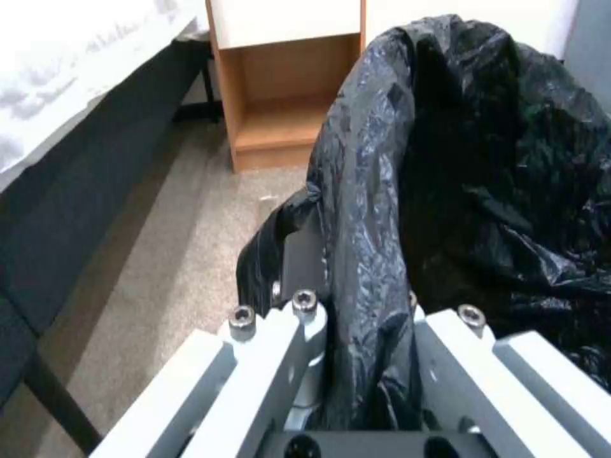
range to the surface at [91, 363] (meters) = 0.571
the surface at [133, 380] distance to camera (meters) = 0.544
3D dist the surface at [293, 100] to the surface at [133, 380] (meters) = 0.842
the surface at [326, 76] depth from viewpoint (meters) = 1.134
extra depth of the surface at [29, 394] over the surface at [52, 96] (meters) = 0.186
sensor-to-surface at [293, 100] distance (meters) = 1.129
